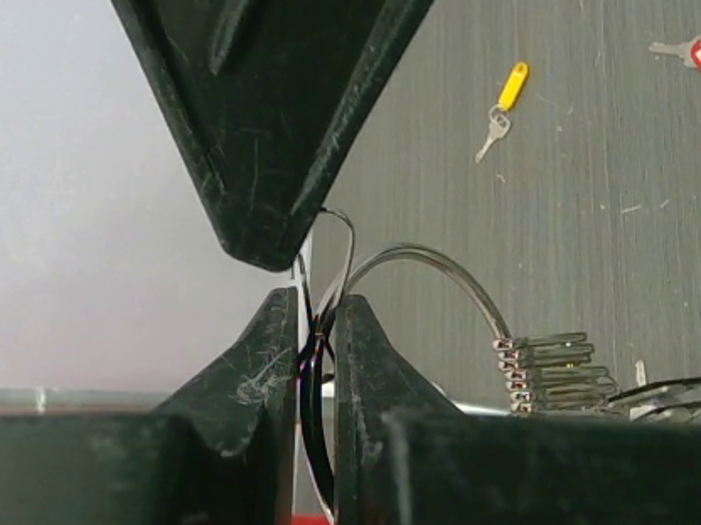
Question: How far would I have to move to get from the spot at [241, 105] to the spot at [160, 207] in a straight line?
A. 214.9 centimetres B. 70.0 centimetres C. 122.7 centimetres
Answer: B

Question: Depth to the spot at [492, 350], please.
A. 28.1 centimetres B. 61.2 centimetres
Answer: B

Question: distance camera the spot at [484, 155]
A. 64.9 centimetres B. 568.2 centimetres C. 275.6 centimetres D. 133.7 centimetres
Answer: A

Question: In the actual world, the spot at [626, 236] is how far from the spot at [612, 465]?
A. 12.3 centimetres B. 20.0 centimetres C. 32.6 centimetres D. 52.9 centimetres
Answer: D

